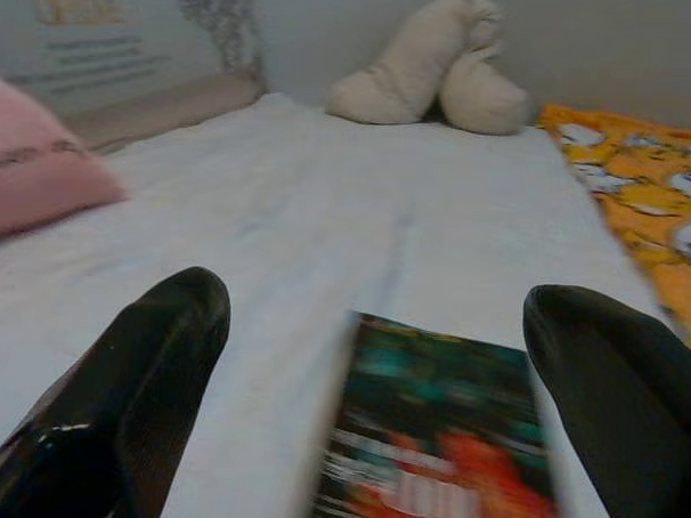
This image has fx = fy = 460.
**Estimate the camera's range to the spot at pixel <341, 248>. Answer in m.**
~0.502 meters

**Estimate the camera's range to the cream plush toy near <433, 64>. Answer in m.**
~1.011 meters

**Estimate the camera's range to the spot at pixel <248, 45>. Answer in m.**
~1.200 meters

